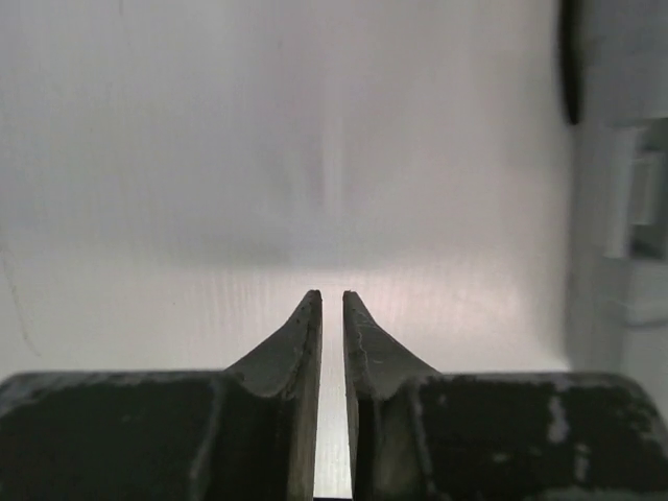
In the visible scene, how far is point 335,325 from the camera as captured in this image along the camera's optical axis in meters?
0.187

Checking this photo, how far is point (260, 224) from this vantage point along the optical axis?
173mm

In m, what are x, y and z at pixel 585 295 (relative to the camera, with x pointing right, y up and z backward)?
(0.105, -0.019, -0.171)

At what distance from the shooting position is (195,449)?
1.29 inches

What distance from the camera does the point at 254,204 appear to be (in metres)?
0.170

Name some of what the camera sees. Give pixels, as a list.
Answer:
- case (626, 209)

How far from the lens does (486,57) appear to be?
151 millimetres

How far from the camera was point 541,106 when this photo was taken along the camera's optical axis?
0.156m

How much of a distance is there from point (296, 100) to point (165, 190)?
0.218ft

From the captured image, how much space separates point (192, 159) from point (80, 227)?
6.0 cm

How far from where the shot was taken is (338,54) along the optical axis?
0.499 ft

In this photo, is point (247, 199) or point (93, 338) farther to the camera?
point (93, 338)

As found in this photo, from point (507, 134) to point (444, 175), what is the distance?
29mm

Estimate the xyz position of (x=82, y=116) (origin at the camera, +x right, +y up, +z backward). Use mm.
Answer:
(-102, 54, -161)

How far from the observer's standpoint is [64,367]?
0.649 feet

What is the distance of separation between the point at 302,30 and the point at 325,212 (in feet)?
0.227
